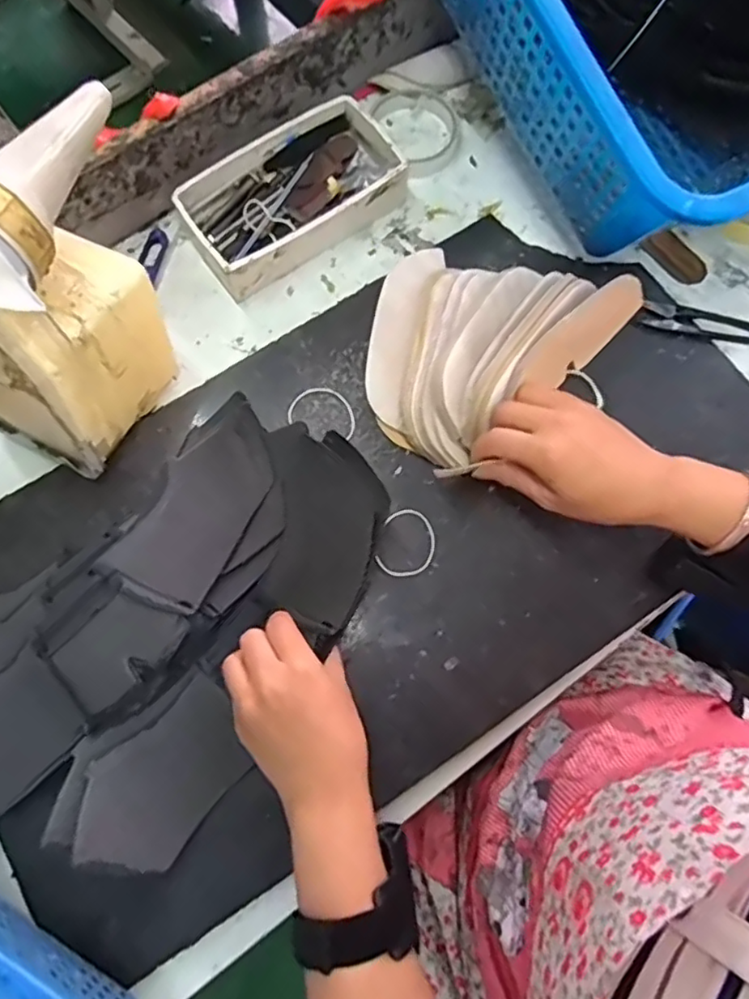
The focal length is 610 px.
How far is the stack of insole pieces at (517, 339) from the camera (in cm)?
47.1
